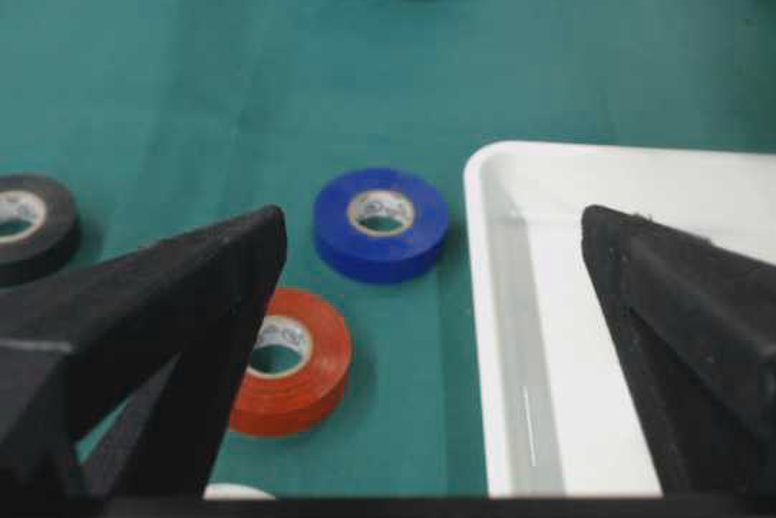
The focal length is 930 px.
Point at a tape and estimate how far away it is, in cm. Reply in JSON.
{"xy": [380, 221], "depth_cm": 51.8}
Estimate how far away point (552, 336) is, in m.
0.476
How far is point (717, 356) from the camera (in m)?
0.099
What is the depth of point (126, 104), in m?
0.573
